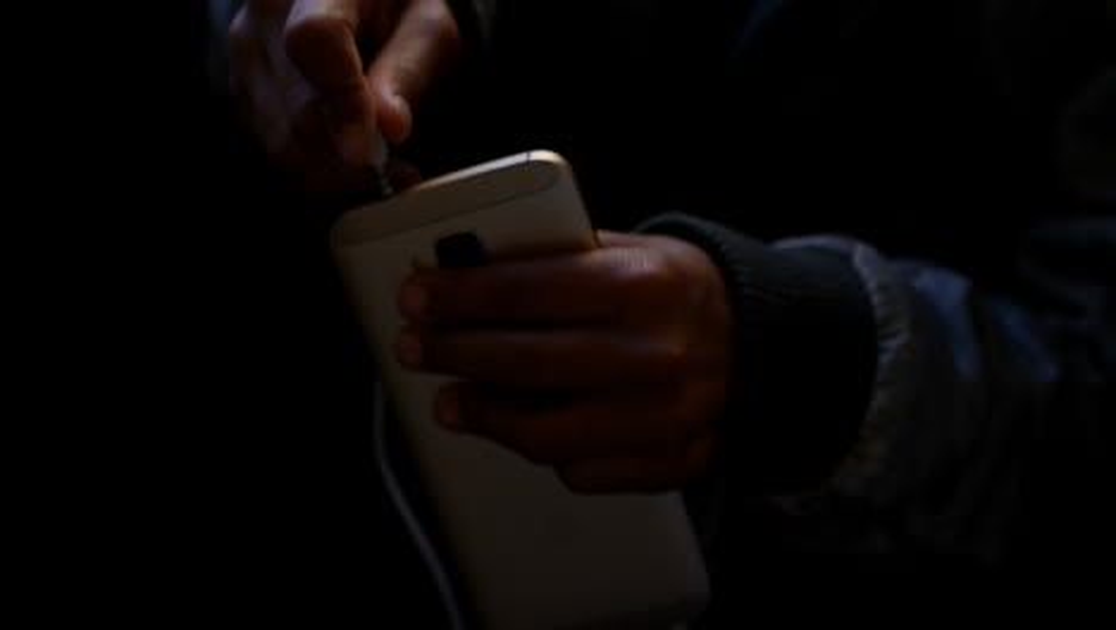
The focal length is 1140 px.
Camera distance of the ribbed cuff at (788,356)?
33.9 cm, roughly.

